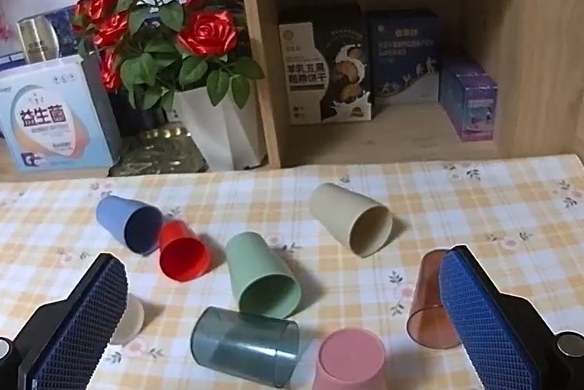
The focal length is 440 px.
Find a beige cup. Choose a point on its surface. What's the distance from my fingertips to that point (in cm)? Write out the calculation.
Where the fingertips would meet: pixel (282, 265), depth: about 12.9 cm
Beige cup: pixel (350, 220), depth: about 51.0 cm
Forward = object depth - fingertip depth = 51.0 - 12.9 = 38.1 cm
Right of the fingertips: about 8.4 cm
Down from the fingertips: about 5.4 cm
Straight-line distance = sqrt(forward^2 + right^2 + down^2) = sqrt(38.1^2 + 8.4^2 + 5.4^2) = 39.4 cm
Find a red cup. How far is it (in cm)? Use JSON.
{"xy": [185, 249], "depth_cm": 54.1}
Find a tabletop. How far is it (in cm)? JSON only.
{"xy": [534, 213], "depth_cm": 55.2}
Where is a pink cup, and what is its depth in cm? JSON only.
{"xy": [350, 383], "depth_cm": 28.5}
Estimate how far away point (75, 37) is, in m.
0.856
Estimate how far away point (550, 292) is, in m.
0.425
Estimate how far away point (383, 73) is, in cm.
92.1
